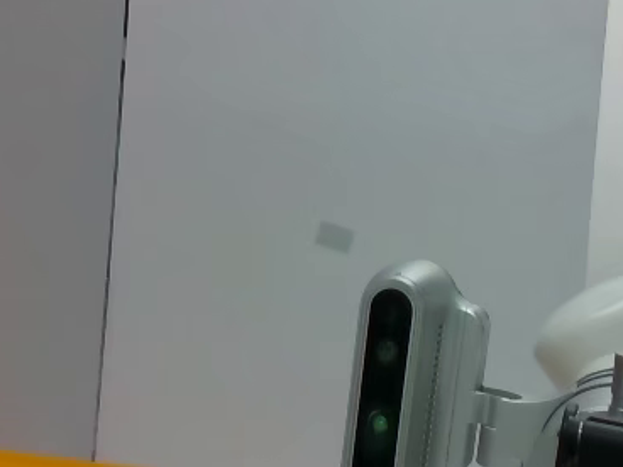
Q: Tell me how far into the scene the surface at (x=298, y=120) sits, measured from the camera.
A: 34.0 in
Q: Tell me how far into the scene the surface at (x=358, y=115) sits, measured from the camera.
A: 33.6 in
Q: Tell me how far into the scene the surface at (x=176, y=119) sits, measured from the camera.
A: 34.9 in
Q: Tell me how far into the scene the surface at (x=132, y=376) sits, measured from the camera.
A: 35.2 in
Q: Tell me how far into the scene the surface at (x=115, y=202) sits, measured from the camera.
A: 35.4 in
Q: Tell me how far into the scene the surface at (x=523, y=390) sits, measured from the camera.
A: 32.4 in
